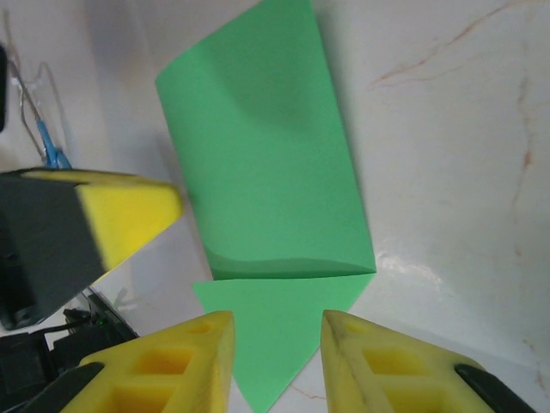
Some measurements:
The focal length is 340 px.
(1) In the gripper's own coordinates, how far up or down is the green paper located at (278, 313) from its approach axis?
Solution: down: 0.045m
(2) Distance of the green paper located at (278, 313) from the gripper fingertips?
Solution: around 0.068m
